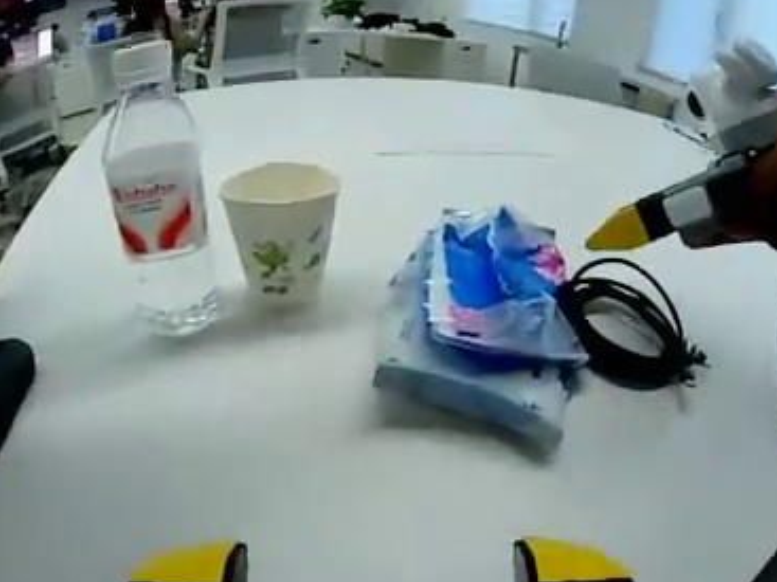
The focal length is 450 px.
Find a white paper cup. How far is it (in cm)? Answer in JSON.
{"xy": [295, 204], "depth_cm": 23.3}
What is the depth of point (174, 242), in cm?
22.0
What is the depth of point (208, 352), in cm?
25.7
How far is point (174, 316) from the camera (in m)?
0.255
